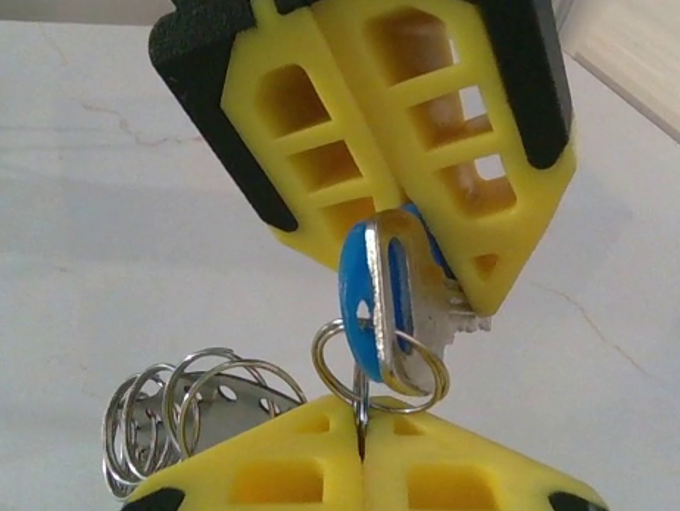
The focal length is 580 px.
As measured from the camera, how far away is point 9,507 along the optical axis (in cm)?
24.0

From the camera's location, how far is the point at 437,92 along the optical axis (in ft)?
0.25

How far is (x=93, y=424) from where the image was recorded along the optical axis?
0.27 m

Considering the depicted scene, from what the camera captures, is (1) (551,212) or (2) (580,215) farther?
(2) (580,215)

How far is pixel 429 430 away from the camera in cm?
8.1

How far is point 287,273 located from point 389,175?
28.0 centimetres

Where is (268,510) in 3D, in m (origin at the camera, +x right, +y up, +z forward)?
(-0.008, -0.027, 0.063)

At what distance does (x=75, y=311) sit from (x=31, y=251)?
54 mm

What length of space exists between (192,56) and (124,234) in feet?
0.98

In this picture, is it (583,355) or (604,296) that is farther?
(604,296)

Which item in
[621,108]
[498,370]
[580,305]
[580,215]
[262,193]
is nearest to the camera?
[262,193]

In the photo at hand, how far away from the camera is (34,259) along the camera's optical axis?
0.33 meters

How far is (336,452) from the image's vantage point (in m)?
0.07

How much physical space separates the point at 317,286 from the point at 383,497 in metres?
0.29

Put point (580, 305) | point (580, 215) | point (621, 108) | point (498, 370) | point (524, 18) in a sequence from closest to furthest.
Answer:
point (524, 18) → point (498, 370) → point (580, 305) → point (580, 215) → point (621, 108)

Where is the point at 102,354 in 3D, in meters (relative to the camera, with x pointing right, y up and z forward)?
(-0.119, -0.049, 0.296)

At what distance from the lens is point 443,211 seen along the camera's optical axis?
87 mm

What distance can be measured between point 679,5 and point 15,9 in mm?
717

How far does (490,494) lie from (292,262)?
30.3 cm

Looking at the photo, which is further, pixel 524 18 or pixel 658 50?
pixel 658 50

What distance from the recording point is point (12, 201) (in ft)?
1.18

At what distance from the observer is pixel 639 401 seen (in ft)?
1.12

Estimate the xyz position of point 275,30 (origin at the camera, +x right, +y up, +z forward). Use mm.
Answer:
(-8, 30, 75)
